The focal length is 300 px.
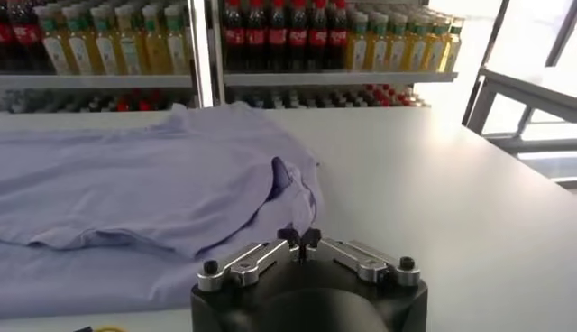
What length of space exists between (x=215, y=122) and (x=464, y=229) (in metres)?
0.38

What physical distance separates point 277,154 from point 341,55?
807 millimetres

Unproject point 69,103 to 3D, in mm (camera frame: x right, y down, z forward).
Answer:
(-878, -253, 1158)

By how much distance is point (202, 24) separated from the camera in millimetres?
835

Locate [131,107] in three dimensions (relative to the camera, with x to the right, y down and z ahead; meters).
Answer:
(-0.583, -0.216, 1.068)

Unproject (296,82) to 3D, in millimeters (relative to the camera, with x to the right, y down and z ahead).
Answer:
(17, -305, 1064)

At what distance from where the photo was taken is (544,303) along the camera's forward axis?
0.23 m

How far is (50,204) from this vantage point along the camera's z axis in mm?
292

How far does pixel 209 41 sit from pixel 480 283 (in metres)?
0.89

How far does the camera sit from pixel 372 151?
0.43m

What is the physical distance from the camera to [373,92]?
1.29 meters

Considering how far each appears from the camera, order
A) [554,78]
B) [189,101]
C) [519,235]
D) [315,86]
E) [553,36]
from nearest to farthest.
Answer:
[519,235] → [554,78] → [189,101] → [315,86] → [553,36]

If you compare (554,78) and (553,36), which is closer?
(554,78)

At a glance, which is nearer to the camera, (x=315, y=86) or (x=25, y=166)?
(x=25, y=166)

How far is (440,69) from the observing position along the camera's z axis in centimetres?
113.6

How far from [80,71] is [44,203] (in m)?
0.88

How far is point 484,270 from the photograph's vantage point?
0.828 feet

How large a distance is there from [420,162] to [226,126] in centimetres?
29.3

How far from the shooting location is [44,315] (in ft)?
0.68

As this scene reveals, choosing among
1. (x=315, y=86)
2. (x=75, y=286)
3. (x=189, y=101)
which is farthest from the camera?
(x=315, y=86)

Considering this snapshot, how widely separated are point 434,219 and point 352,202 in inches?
3.34

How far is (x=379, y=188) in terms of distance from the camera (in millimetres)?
353
